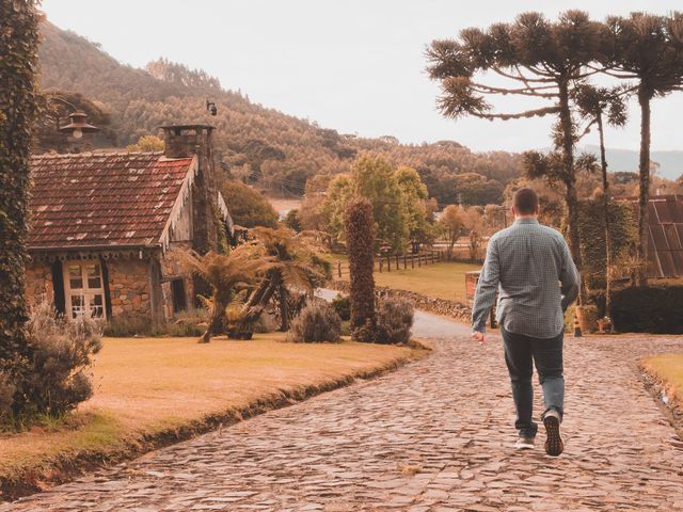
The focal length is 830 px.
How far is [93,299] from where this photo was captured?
25.3 metres

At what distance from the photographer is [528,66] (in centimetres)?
3269

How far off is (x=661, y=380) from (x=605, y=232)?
21753 millimetres

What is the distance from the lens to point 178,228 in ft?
88.3

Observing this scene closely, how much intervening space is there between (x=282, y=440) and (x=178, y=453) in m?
1.07

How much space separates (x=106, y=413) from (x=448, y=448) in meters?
4.12

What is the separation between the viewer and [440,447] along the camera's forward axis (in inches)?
296

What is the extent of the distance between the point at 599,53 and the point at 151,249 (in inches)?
754

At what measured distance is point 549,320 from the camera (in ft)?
22.5

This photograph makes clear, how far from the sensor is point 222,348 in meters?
19.0

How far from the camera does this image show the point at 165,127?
91.5ft

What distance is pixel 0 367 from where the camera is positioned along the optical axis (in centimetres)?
839

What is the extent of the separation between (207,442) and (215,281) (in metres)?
11.4

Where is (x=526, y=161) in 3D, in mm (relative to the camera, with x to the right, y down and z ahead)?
(7394, -3771, 33062)

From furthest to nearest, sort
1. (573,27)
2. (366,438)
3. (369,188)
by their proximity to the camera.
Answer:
(369,188)
(573,27)
(366,438)

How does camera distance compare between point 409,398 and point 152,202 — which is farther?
point 152,202

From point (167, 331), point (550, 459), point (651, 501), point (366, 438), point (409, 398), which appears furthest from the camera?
point (167, 331)

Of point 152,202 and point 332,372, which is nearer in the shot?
point 332,372

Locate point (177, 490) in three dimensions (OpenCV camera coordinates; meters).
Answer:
(-1.29, 1.84, 6.50)

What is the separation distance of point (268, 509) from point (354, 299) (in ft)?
55.4

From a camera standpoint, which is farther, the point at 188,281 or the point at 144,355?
the point at 188,281

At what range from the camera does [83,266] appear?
83.1 feet

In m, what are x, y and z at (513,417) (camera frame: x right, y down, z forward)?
(1.93, 1.81, 9.25)
